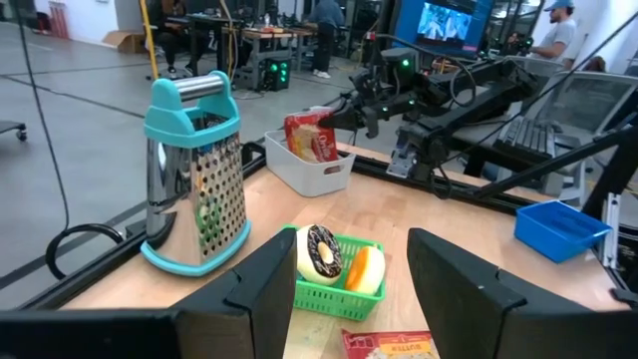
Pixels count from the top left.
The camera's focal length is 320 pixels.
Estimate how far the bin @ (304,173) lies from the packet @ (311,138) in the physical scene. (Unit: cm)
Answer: Approx. 7.7 cm.
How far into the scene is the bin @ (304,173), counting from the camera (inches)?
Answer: Approx. 25.7 in.
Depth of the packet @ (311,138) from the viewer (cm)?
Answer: Approx. 67.2 cm.
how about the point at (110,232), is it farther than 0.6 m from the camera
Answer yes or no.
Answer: Yes.
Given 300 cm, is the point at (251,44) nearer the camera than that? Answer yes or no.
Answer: No.
